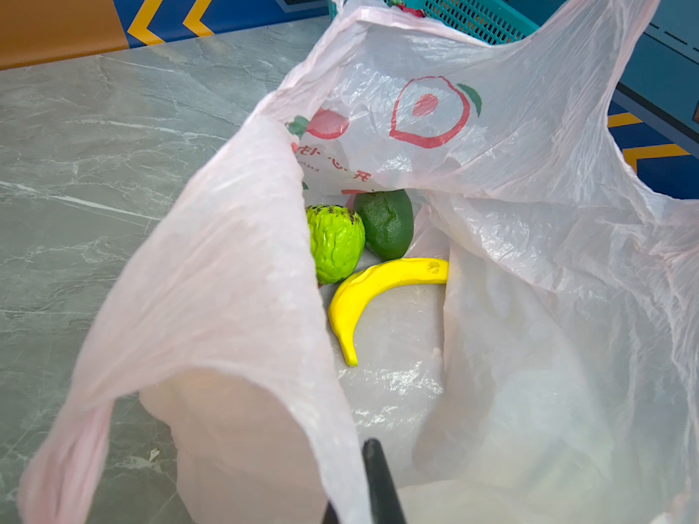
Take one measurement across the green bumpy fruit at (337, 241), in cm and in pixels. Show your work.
Real size ≈ 6.5 cm
Edge pixels: (333, 206), (343, 279)
Size in pixels = √((343 - 333)² + (279 - 206)²) = 74 px
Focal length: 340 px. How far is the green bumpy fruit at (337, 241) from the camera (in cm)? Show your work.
Depth = focal length · real size / size in pixels = 340 · 6.5 / 74 = 29.9 cm
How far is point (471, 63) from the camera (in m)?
0.217
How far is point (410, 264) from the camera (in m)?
0.351
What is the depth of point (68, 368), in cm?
27.3
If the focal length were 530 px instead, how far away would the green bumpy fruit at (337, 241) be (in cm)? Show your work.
Depth = focal length · real size / size in pixels = 530 · 6.5 / 74 = 46.6 cm
